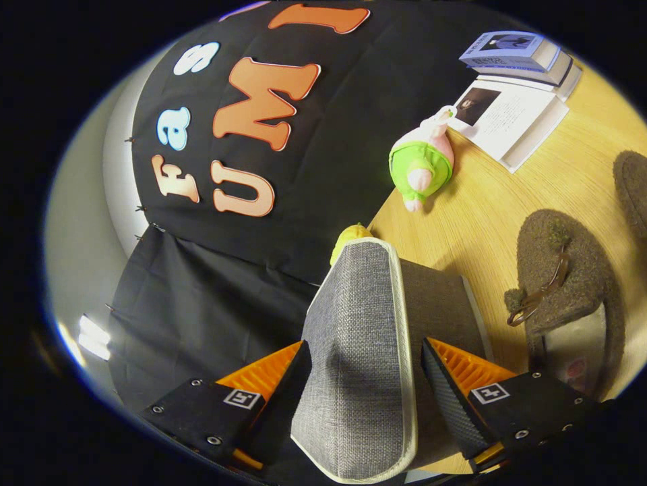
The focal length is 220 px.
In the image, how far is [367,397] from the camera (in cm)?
10.0

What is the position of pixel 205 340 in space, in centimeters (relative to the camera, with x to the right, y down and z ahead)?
(-62.6, 53.7, 89.7)

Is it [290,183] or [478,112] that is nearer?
[478,112]

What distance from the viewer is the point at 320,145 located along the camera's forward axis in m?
0.650

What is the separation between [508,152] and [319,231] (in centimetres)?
80.0

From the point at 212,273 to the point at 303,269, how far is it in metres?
0.508

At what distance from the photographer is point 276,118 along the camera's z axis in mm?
595

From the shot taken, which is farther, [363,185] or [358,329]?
[363,185]

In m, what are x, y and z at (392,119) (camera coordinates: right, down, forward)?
(0.182, -0.423, 0.533)

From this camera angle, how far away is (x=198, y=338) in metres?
0.896

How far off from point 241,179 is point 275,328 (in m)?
0.769

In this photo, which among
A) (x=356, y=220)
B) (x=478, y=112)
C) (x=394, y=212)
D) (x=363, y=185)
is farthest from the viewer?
(x=356, y=220)

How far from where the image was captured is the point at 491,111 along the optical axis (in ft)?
0.719

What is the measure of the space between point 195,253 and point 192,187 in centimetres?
45.2

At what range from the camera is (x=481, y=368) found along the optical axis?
0.243ft

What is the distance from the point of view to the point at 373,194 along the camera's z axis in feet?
2.464

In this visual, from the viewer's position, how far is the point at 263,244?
1.076 m
